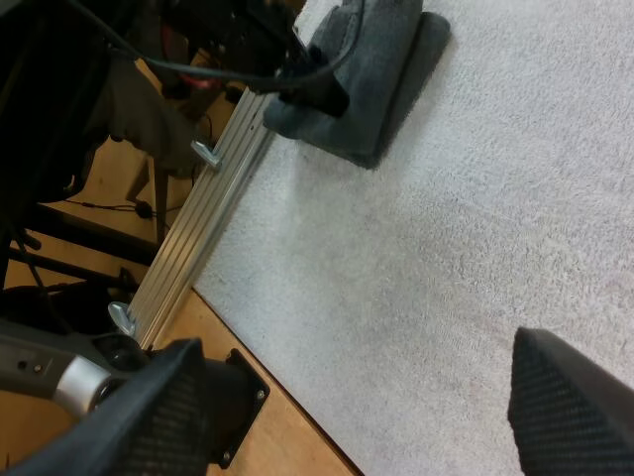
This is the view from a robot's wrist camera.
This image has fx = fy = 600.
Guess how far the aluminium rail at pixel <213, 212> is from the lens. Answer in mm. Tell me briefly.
I'd say 710 millimetres.
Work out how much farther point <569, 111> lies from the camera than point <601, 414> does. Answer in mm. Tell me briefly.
Depth difference is 353 millimetres.
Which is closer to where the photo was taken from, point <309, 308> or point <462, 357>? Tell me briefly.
It's point <462, 357>.
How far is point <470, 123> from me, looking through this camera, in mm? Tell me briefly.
493 millimetres.
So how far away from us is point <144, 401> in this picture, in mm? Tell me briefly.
Somewhere near 89 millimetres.
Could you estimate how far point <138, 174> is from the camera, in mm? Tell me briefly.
Roughly 2063 millimetres from the viewpoint.
